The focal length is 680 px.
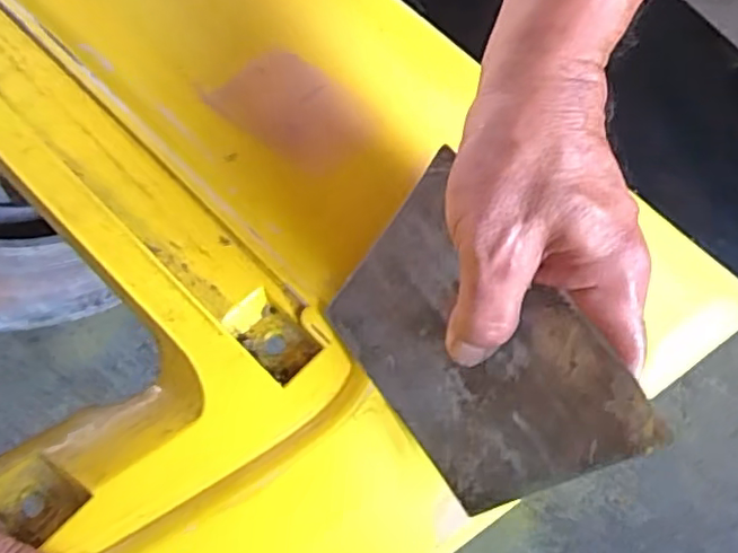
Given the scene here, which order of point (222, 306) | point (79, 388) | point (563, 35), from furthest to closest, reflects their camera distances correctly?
point (79, 388)
point (222, 306)
point (563, 35)

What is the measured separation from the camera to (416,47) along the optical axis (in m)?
0.38

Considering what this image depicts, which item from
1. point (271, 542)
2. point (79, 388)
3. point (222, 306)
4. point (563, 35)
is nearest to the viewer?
point (563, 35)

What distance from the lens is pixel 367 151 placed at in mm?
350

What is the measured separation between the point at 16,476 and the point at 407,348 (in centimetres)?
19.2

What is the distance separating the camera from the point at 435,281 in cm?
29.8

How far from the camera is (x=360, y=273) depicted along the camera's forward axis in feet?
1.03

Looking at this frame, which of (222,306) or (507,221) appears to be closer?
(507,221)

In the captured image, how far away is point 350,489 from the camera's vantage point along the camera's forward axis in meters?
0.30

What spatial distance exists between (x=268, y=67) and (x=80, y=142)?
0.342 ft

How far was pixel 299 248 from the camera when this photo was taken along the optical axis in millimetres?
330

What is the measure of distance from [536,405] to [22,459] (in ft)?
0.78

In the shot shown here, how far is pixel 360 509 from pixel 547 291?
0.13 metres

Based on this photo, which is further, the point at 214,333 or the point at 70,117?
the point at 70,117

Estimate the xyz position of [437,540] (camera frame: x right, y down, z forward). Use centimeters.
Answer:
(3.1, 11.9, 30.6)

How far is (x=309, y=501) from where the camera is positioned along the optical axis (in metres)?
0.30

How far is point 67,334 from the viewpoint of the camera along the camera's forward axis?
3.298 ft

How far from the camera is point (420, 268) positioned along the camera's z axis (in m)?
0.30

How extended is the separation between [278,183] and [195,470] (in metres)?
0.14

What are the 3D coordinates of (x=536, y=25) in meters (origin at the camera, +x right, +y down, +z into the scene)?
(0.060, -0.090, 0.244)

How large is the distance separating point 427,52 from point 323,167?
9.8cm

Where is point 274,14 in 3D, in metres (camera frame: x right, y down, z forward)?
(-0.052, -0.146, 0.375)

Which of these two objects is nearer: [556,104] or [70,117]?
[556,104]
